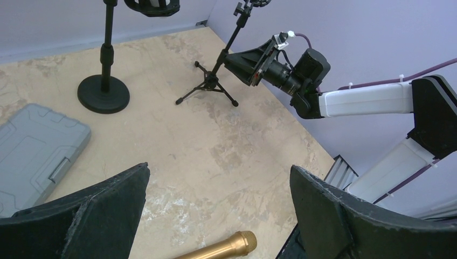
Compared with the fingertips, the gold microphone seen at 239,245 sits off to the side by twenty-two millimetres right.
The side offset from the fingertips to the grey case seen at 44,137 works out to three hundred twenty millimetres left.
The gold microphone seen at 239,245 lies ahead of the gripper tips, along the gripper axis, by fifty-eight millimetres.
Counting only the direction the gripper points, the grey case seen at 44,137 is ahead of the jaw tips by one hundred seventy-nine millimetres.
